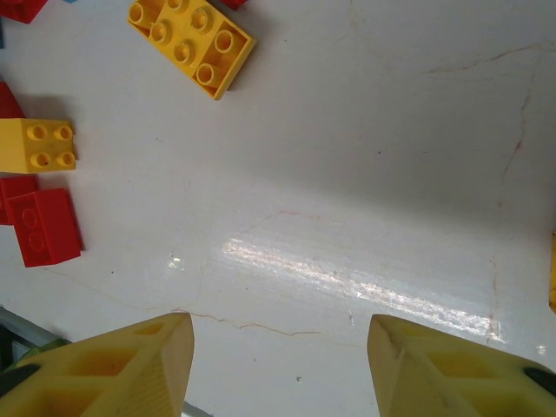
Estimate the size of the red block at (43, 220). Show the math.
Real size: about 4.7 cm
Edge pixels: (35, 190), (55, 263)
Apparent size = sqrt((55 - 35)^2 + (263 - 190)^2) = 76 px
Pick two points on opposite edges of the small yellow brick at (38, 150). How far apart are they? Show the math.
Real size: about 3.2 cm
Edge pixels: (38, 119), (38, 173)
Apparent size = 173 - 119 = 54 px
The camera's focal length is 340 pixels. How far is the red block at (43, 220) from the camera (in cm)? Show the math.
Distance = focal length * real size / apparent size = 340 * 4.7 / 76 = 21.0 cm
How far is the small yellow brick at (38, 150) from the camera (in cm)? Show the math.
Distance = focal length * real size / apparent size = 340 * 3.2 / 54 = 20.1 cm
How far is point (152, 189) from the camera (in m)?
0.203
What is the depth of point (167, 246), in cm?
20.7
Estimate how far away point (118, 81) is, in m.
0.199
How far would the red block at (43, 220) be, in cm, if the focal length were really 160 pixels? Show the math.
Distance = focal length * real size / apparent size = 160 * 4.7 / 76 = 9.9 cm
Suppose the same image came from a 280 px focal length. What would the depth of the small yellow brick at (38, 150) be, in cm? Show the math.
Distance = focal length * real size / apparent size = 280 * 3.2 / 54 = 16.6 cm
